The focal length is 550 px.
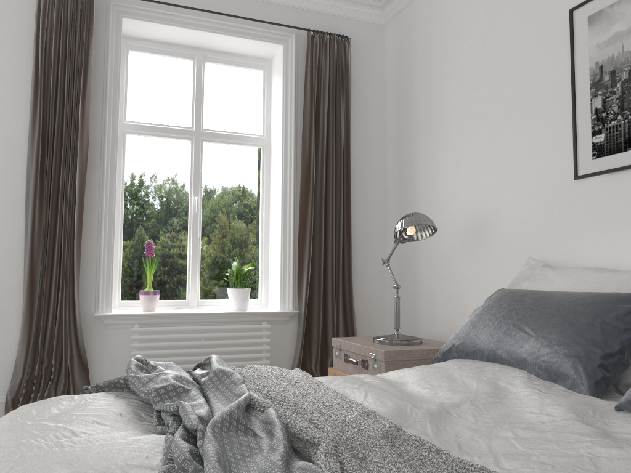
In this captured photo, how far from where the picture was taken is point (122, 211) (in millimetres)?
3802

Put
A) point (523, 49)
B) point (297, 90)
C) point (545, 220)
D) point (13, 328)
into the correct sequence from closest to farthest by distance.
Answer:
point (545, 220)
point (523, 49)
point (13, 328)
point (297, 90)

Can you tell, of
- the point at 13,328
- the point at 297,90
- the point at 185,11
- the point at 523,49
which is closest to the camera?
the point at 523,49

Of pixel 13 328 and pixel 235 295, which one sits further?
pixel 235 295

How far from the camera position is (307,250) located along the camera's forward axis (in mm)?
3809

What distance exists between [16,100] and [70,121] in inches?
13.0

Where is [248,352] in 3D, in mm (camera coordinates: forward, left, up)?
(3717, 459, -790)

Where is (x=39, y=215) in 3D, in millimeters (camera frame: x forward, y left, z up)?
(3255, 1642, 127)

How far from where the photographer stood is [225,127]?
4.13 meters

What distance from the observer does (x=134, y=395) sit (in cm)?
178

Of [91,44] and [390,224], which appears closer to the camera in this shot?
[91,44]

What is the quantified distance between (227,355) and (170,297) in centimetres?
66

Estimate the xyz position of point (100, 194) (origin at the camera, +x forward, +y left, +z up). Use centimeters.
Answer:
(343, 135, 26)

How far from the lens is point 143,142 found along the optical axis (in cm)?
391

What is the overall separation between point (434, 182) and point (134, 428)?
2.62 meters

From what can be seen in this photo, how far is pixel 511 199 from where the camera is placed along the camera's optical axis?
9.53 feet

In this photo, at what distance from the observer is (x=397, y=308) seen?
303 cm

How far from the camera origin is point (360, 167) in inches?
163

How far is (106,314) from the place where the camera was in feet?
10.9

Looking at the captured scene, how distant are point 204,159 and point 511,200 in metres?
2.22

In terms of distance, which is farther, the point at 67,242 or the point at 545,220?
the point at 67,242

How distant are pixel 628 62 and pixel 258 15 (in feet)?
8.26

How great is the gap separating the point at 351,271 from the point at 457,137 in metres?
1.20
